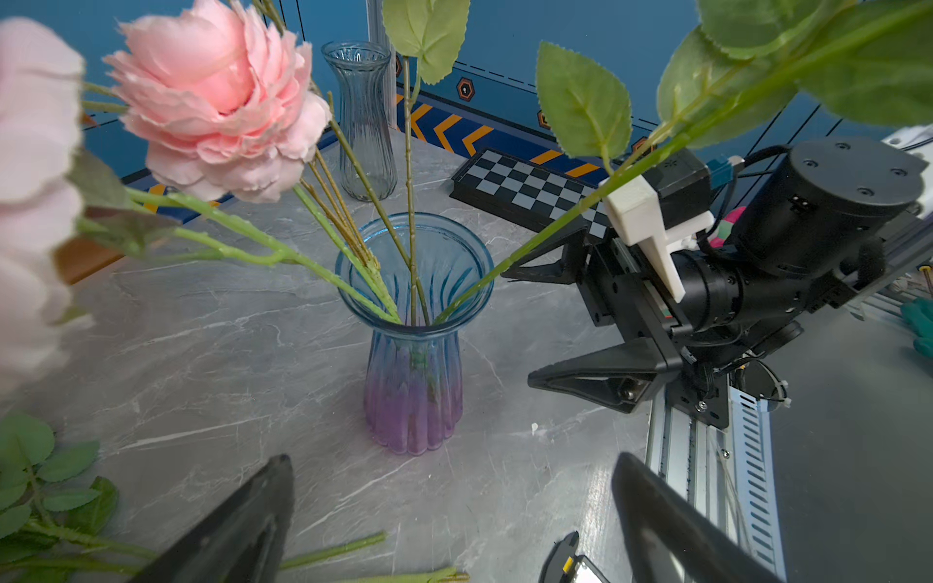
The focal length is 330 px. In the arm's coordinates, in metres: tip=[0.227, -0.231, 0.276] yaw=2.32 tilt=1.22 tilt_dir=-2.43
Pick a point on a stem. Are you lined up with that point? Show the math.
Stem: pixel (306, 559)
Going straight down, the gripper lands at: (422, 569)
Offset right in the picture ~ -0.100 m
Offset up in the picture ~ 0.006 m
Picture right, in the arm's axes = (cos(yaw), sin(yaw)) = (cos(2.32), sin(2.32)) = (-0.681, 0.732)
Picture up, in the arm's axes = (-sin(yaw), cos(yaw)) = (-0.732, -0.681)
Move = offset right * picture right + offset up * picture up = -0.100 * (-0.681, 0.732) + 0.006 * (-0.732, -0.681) = (0.064, -0.077) m
New position = tip + move = (0.227, -0.231) + (0.064, -0.077) = (0.291, -0.308) m
Distance to move = sqrt(0.064**2 + (-0.077)**2) = 0.100 m
Lined up (within 0.02 m)? 0.100 >= 0.02, so no
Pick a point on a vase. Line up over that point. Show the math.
Vase: pixel (413, 395)
Going straight down, the gripper lands at: (422, 569)
Offset right in the picture ~ -0.017 m
Offset up in the picture ~ 0.096 m
Picture right, in the arm's axes = (cos(yaw), sin(yaw)) = (cos(2.32), sin(2.32)) = (-0.681, 0.732)
Picture up, in the arm's axes = (-sin(yaw), cos(yaw)) = (-0.732, -0.681)
Move = offset right * picture right + offset up * picture up = -0.017 * (-0.681, 0.732) + 0.096 * (-0.732, -0.681) = (-0.059, -0.078) m
New position = tip + move = (0.227, -0.231) + (-0.059, -0.078) = (0.168, -0.309) m
Distance to move = sqrt((-0.059)**2 + (-0.078)**2) = 0.098 m
Lined up before moving (within 0.02 m)? 0.098 >= 0.02, so no
